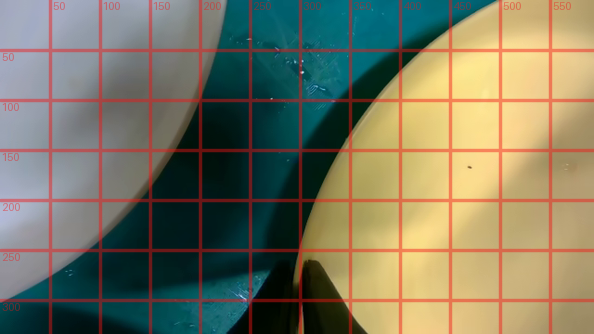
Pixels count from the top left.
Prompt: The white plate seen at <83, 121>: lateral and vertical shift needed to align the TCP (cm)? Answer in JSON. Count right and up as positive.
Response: {"right_cm": -5.7, "up_cm": 4.8}

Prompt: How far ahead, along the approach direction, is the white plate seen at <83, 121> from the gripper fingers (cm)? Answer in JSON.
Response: {"estimate_cm": 0.7}

